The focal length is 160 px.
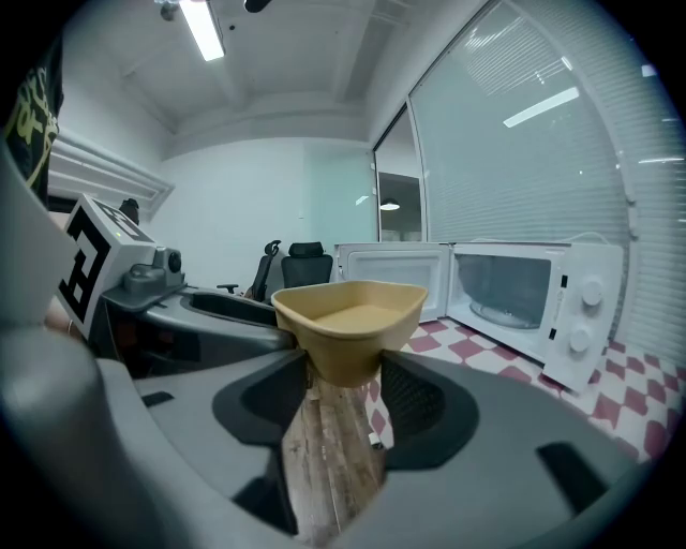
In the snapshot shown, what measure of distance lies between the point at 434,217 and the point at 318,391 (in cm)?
149.9

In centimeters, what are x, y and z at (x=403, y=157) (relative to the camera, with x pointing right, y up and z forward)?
(92.5, 176.7, 210.2)

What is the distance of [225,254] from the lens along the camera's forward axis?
1.67m

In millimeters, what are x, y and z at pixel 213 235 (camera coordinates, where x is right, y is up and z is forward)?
(-1551, 437, 1611)

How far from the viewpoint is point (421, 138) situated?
0.94m

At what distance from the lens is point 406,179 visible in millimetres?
2287

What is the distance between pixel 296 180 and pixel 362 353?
6.723ft

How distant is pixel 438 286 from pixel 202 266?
7.689ft

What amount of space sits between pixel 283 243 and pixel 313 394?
59.42 inches

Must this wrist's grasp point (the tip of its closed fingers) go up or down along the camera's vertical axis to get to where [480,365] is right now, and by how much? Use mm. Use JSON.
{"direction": "down", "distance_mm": 148}

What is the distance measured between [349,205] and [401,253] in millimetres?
1608

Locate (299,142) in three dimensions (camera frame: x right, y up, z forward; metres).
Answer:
(-0.546, 1.618, 1.663)

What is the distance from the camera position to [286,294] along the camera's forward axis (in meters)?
0.14

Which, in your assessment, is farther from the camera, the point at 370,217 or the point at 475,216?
the point at 370,217

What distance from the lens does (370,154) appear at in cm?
184.0

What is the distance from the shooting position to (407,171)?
2150 mm

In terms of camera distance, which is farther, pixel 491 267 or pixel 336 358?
pixel 491 267

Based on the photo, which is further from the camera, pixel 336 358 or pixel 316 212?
pixel 316 212

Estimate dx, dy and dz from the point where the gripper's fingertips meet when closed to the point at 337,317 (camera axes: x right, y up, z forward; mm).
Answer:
(0, 5, 59)

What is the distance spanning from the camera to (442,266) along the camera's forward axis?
0.46m

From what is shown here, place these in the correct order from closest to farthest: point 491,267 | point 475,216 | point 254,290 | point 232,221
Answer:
point 491,267 < point 475,216 < point 254,290 < point 232,221

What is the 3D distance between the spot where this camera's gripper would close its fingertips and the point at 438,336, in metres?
0.42

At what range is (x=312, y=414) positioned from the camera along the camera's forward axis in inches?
32.69

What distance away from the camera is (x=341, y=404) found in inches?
35.94

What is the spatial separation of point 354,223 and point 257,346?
191.8 cm

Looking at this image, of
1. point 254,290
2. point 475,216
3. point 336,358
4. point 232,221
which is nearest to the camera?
point 336,358

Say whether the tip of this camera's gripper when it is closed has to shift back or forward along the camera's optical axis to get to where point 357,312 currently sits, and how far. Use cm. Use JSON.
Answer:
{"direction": "forward", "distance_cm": 7.1}
